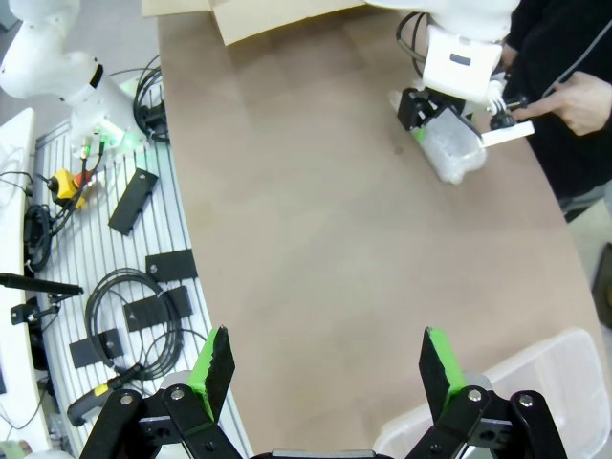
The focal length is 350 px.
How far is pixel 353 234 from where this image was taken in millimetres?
500

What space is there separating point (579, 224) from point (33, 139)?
7.463 ft

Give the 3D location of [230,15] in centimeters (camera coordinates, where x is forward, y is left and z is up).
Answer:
(50.2, 12.9, 38.1)

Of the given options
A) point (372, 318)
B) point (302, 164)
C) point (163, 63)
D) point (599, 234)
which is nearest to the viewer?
point (372, 318)

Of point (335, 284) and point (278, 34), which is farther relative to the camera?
point (278, 34)

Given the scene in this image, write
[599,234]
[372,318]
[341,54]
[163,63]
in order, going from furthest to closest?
[599,234]
[163,63]
[341,54]
[372,318]

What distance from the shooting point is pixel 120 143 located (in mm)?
740

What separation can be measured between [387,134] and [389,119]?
0.099 feet

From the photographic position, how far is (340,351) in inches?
18.21

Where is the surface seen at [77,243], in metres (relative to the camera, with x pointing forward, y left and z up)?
(0.710, 0.550, -0.016)

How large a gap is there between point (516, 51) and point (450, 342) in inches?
24.52

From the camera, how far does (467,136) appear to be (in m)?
0.464

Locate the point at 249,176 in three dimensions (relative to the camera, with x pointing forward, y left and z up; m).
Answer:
(0.539, 0.090, 0.096)

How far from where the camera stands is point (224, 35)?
19.29 inches

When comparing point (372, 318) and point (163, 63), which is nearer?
point (372, 318)

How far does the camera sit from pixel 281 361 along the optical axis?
0.467 metres

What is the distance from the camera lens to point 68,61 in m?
0.496

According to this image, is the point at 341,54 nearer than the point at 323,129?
No

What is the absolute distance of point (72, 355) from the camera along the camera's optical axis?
632mm

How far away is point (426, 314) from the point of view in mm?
462

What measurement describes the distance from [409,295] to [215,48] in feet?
1.946

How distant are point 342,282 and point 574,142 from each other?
0.478 metres

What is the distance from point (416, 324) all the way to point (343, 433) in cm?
18.7
